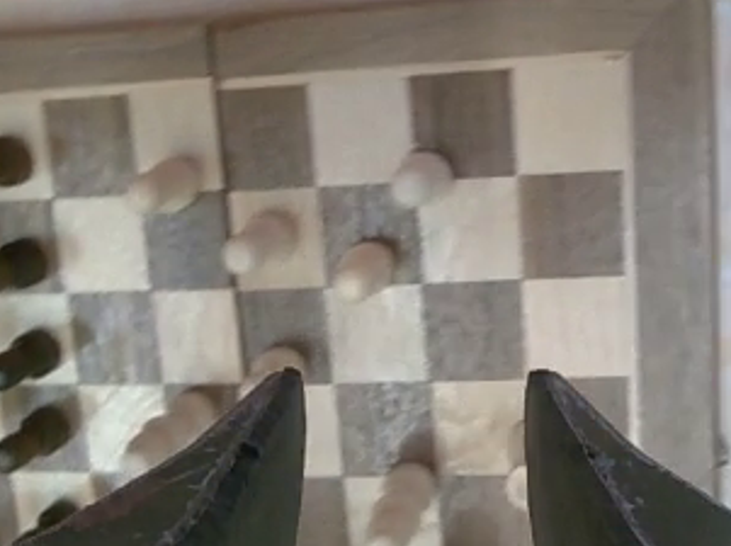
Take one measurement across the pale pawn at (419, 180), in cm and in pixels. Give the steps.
Physical size: about 1.8 cm
Endpoints: (397, 203), (442, 158)
Apparent size = sqrt((442 - 397)^2 + (203 - 158)^2) = 64 px
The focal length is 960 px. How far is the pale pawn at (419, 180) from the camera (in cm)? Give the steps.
Distance from the camera = focal length * physical size / apparent size = 960 * 1.8 / 64 = 27.0 cm
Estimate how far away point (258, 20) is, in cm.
27.9
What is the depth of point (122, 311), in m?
0.303
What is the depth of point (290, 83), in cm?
28.1
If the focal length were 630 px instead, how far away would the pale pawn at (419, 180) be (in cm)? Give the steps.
Distance from the camera = focal length * physical size / apparent size = 630 * 1.8 / 64 = 17.7 cm
